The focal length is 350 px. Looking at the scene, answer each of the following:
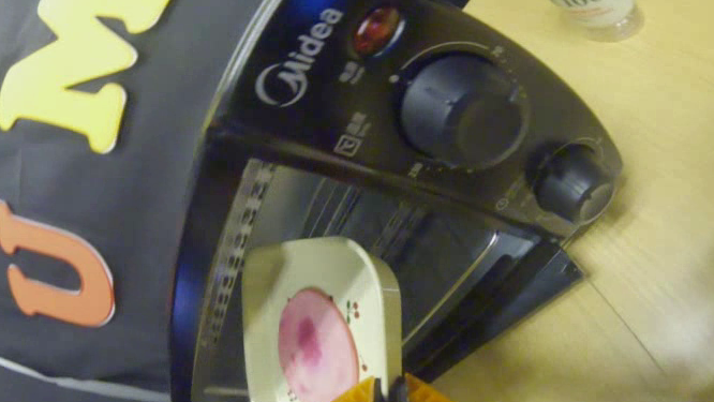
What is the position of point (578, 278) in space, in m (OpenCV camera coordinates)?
(0.115, 0.042, 0.148)

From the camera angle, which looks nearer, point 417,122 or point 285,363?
point 417,122

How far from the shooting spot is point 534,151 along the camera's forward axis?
4.61 inches

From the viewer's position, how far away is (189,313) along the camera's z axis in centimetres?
13.2

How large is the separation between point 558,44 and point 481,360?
302mm

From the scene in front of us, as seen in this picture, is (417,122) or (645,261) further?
(645,261)

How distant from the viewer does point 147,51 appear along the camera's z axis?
0.347 m

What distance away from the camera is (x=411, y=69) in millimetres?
84

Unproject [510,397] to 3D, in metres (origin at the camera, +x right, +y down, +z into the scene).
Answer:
(0.102, 0.146, 0.177)

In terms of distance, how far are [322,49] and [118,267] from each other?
625 mm

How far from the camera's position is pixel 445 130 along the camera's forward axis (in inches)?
3.19

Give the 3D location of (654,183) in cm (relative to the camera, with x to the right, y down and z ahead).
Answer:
(17.2, -2.0, 14.6)

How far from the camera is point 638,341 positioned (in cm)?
12.5

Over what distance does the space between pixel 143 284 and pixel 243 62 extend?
63.2 centimetres

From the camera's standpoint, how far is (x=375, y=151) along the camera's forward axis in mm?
96

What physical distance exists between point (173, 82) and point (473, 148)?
1.433ft

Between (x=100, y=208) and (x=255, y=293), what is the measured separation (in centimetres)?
41.6

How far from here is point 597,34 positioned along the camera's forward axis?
17.8cm

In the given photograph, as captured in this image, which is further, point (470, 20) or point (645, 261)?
point (645, 261)

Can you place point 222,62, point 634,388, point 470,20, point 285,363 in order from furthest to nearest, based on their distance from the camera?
1. point 222,62
2. point 285,363
3. point 634,388
4. point 470,20

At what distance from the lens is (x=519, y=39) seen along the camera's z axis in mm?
278

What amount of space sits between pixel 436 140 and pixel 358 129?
2.1cm

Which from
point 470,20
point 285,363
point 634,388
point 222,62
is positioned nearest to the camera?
point 470,20
